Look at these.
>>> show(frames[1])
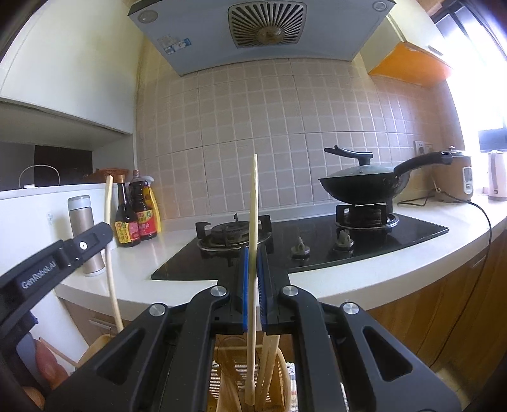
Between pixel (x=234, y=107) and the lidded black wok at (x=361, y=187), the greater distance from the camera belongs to pixel (x=234, y=107).
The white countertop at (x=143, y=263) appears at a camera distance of 441 mm.
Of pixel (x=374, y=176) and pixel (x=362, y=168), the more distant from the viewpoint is pixel (x=362, y=168).
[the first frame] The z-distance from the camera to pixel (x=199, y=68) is 750 mm.
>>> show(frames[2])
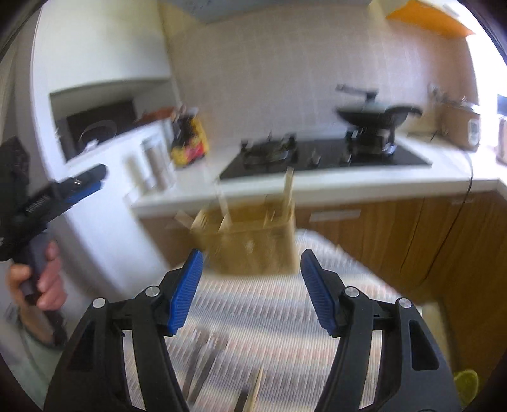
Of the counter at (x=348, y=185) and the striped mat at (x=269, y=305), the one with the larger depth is the counter.
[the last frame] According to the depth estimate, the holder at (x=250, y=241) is 338 mm from the camera.
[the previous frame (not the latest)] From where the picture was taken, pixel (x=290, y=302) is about 75 mm away.
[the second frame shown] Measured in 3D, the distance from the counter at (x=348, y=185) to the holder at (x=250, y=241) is 281 mm.
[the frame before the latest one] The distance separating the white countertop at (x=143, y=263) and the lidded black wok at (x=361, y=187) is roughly 605 mm.
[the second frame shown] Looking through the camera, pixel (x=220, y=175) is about 655 mm away.
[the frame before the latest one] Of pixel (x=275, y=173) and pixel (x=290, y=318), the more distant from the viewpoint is pixel (x=275, y=173).
